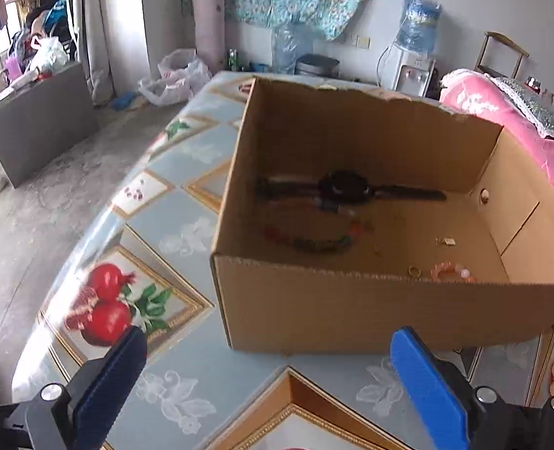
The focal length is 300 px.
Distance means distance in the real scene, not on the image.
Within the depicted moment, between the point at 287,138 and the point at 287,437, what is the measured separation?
0.272m

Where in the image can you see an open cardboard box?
(362, 315)

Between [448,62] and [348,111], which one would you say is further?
[448,62]

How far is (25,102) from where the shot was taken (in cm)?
86.2

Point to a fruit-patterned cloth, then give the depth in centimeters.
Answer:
(216, 389), 18.0 centimeters

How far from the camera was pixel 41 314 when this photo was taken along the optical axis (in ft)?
0.675

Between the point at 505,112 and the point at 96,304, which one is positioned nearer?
the point at 96,304

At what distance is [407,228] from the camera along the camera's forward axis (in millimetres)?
294

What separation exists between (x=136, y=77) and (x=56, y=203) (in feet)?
3.137

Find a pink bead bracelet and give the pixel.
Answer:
(455,269)

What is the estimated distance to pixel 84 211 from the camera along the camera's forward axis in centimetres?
92.1

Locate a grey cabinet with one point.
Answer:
(34, 129)

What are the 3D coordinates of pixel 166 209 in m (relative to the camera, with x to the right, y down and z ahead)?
(-0.112, -0.017, 0.294)

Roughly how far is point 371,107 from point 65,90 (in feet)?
4.501

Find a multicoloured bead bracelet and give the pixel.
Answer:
(312,244)

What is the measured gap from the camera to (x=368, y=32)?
5.420ft

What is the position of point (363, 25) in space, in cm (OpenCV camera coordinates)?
(58.0, -132.9, 162.2)

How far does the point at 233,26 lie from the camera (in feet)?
5.624

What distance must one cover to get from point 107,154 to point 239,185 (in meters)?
1.251

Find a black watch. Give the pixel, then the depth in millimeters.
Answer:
(343, 190), 305 millimeters

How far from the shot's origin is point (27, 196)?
967 millimetres

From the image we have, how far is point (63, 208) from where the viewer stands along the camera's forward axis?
0.930 m
